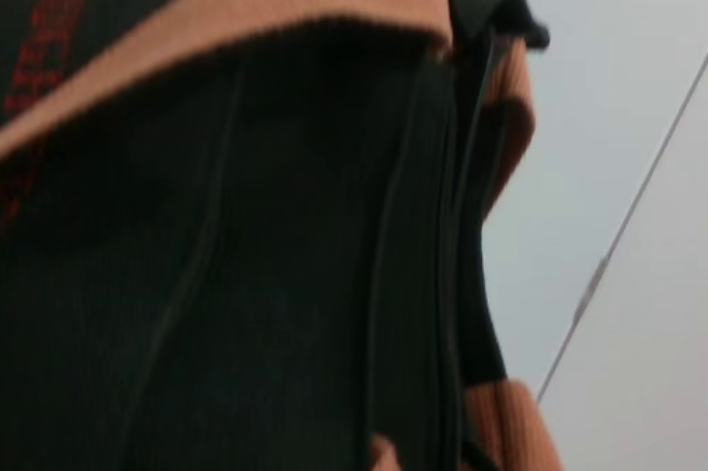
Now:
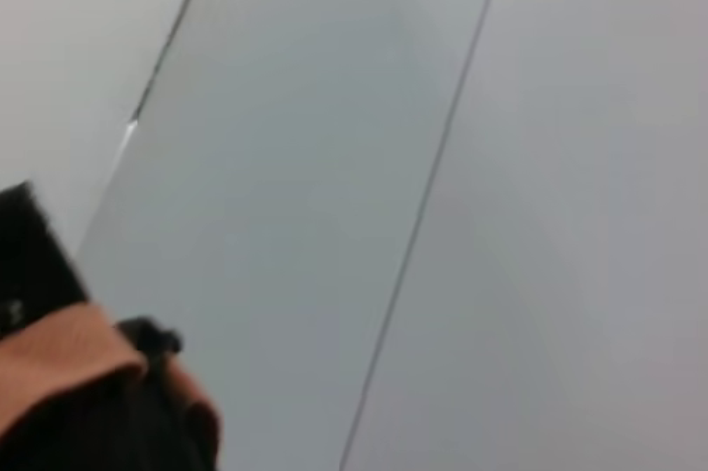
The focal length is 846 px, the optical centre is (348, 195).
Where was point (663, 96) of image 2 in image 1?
out of view
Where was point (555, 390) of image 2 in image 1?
out of view
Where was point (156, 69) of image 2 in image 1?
out of view
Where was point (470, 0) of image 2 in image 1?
out of view
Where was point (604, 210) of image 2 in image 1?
out of view
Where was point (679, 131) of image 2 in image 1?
out of view
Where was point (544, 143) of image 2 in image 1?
out of view
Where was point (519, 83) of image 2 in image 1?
out of view
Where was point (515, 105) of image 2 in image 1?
out of view
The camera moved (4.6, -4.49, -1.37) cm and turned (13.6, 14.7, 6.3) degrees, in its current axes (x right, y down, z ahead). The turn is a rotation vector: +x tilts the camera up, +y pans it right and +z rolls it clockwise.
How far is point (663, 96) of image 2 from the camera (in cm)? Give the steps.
Match in image 1: out of view, so can't triangulate
Depth by eye: about 56.7 cm
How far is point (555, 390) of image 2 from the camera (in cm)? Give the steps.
Match in image 1: out of view, so can't triangulate
Depth by eye: about 51.7 cm
